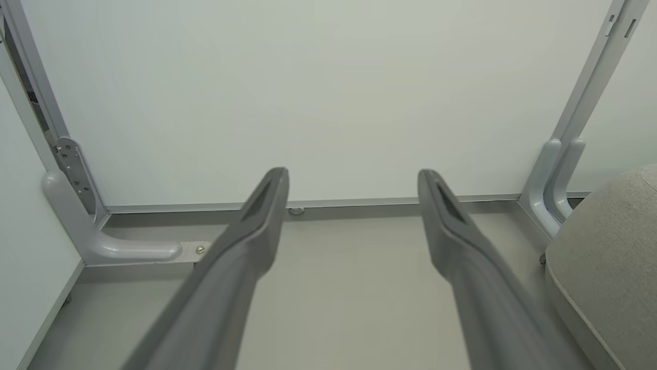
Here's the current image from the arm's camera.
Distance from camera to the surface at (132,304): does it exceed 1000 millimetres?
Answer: no
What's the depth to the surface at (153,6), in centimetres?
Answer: 46.1 centimetres
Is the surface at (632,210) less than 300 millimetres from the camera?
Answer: no
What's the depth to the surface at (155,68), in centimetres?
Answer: 51.5 centimetres
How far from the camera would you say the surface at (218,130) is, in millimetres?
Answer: 594 millimetres
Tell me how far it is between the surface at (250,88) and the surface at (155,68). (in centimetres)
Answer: 15.0 centimetres
